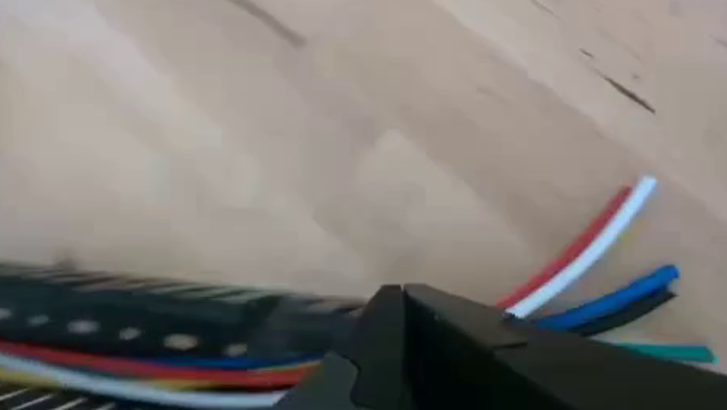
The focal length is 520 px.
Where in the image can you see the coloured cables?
[587, 256]

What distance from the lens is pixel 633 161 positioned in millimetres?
168

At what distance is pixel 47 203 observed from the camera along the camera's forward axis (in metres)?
0.233

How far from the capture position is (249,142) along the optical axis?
20.6cm

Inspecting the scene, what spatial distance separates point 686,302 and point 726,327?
1.3 cm

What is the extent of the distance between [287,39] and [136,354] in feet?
0.452

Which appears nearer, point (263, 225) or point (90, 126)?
point (263, 225)

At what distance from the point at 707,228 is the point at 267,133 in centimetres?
15.5

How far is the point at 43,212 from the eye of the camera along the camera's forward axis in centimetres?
23.3

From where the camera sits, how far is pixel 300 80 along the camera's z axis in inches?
7.94

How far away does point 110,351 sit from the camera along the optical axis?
0.201 m

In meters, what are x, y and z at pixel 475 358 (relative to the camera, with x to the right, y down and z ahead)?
(0.014, 0.019, 0.064)

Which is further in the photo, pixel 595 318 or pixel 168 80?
pixel 168 80

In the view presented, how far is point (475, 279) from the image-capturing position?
180 millimetres

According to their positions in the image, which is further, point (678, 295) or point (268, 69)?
point (268, 69)

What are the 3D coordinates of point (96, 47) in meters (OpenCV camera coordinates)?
(-0.120, -0.071, 0.230)

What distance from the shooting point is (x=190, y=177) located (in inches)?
8.38

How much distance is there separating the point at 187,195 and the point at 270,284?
0.052 metres
